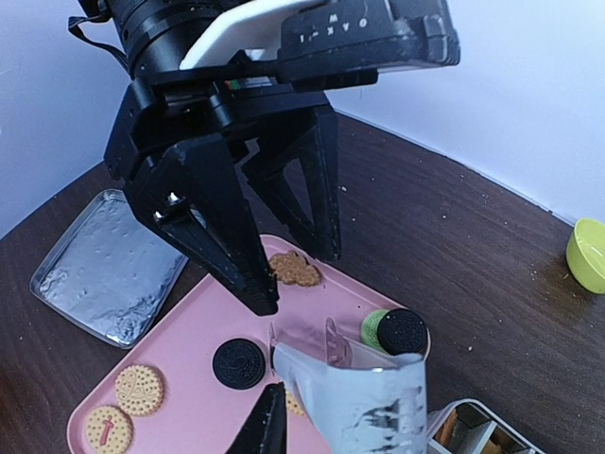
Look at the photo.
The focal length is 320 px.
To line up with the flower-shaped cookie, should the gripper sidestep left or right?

left

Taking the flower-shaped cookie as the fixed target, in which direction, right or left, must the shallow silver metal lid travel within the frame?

right

